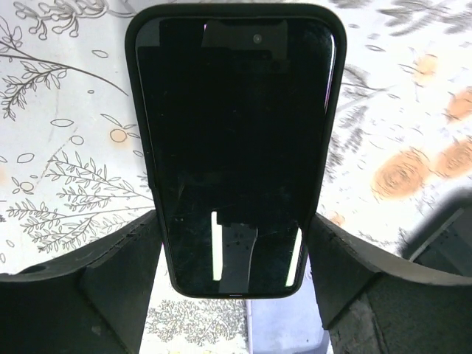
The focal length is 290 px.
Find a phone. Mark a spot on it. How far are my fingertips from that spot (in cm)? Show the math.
Where the fingertips would meet: pixel (233, 217), depth ≈ 14.9 cm
Phone: pixel (237, 81), depth ≈ 10.4 cm
Forward = object depth - fingertip depth = 10.4 - 14.9 = -4.5 cm
Right of the fingertips ≈ 0.2 cm
Down from the fingertips ≈ -5.5 cm
Distance = sqrt(forward^2 + right^2 + down^2) = sqrt((-4.5)^2 + 0.2^2 + (-5.5)^2) = 7.1 cm
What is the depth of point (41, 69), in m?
0.138
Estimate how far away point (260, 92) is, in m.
0.106
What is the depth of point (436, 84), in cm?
16.3
